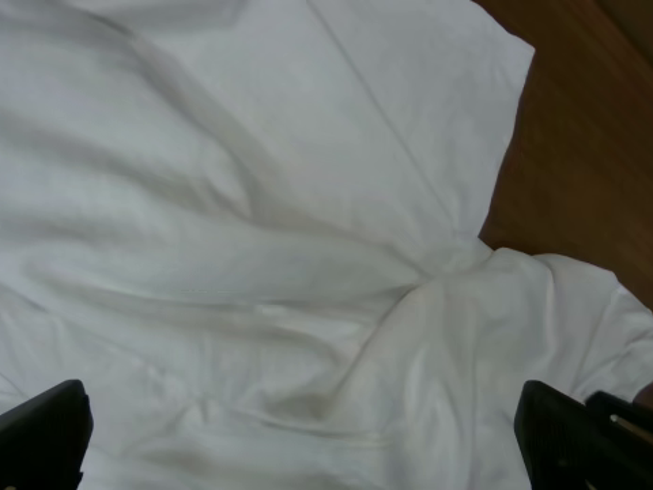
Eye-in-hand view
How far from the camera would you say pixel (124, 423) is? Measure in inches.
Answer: 9.0 inches
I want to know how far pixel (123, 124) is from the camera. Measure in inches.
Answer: 8.1 inches
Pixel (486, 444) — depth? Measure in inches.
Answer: 11.8 inches
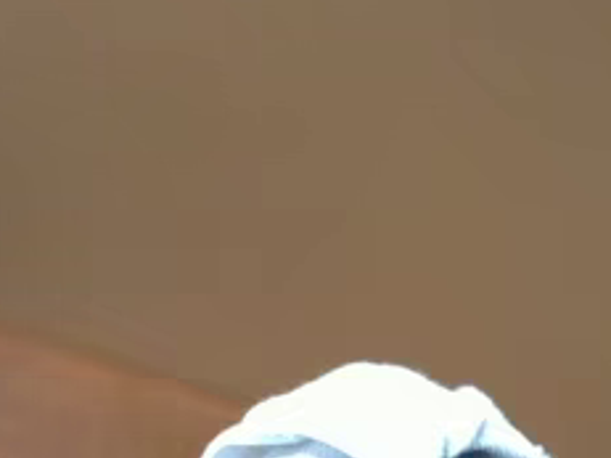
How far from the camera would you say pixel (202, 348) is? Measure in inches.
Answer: 30.7 inches
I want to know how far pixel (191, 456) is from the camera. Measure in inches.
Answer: 30.4 inches
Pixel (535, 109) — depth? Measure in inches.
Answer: 22.9 inches
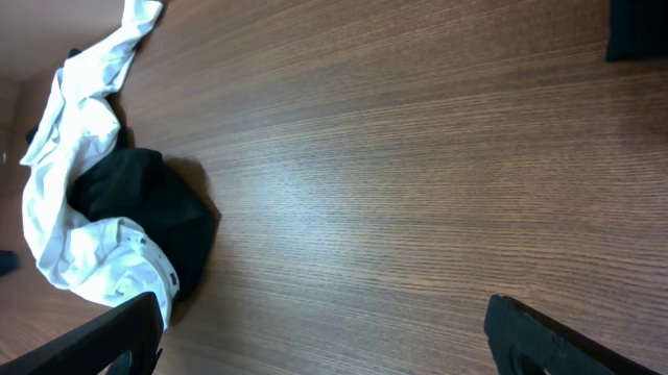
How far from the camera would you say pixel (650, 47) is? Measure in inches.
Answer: 7.9 inches
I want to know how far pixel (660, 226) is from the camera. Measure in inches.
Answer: 7.5 inches
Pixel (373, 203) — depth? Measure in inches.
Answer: 11.1 inches
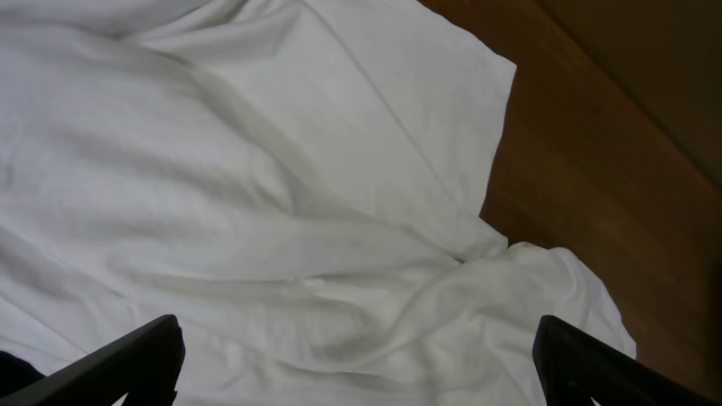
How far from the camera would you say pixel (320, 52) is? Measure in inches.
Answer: 11.3 inches
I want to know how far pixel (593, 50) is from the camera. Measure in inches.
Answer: 16.4 inches
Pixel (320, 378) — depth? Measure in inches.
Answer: 10.5 inches
